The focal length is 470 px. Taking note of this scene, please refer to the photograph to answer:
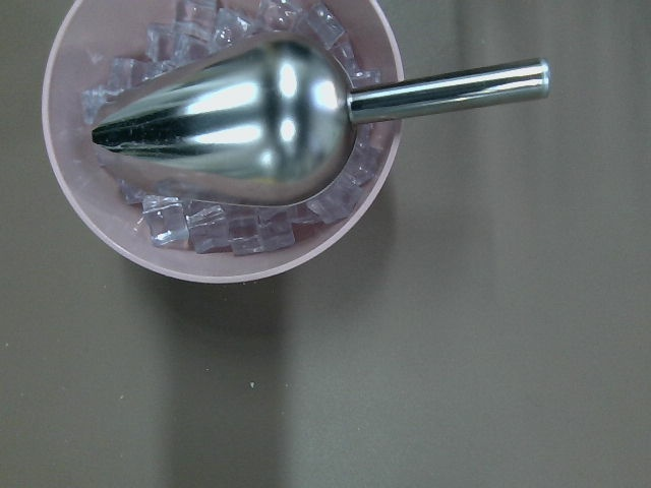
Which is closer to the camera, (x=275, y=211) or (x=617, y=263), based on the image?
(x=275, y=211)

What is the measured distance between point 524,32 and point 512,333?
223 millimetres

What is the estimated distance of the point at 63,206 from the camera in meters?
0.360

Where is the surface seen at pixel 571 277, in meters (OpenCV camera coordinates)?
(0.178, 0.025, 0.342)

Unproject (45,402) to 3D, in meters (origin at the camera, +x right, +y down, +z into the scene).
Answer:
(-0.214, 0.121, 0.356)

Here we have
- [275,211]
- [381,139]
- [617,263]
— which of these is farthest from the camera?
[617,263]

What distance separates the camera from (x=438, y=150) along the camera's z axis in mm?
348

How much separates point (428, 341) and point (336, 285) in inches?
3.12

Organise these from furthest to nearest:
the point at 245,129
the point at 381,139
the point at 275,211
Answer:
1. the point at 275,211
2. the point at 381,139
3. the point at 245,129

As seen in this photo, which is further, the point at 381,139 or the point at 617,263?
the point at 617,263

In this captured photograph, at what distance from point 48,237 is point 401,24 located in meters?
0.313

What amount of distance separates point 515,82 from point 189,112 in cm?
16.5

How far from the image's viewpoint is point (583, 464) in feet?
1.107

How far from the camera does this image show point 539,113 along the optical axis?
34.6 cm

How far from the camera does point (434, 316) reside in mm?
345

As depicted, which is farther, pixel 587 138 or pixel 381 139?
pixel 587 138

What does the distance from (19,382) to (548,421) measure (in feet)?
1.298

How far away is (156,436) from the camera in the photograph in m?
0.352

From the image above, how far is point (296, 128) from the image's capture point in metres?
0.241

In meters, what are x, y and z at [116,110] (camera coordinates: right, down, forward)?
(-0.121, -0.076, 0.270)

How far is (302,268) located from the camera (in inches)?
13.82

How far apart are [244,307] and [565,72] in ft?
0.964

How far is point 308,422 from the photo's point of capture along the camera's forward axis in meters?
0.347
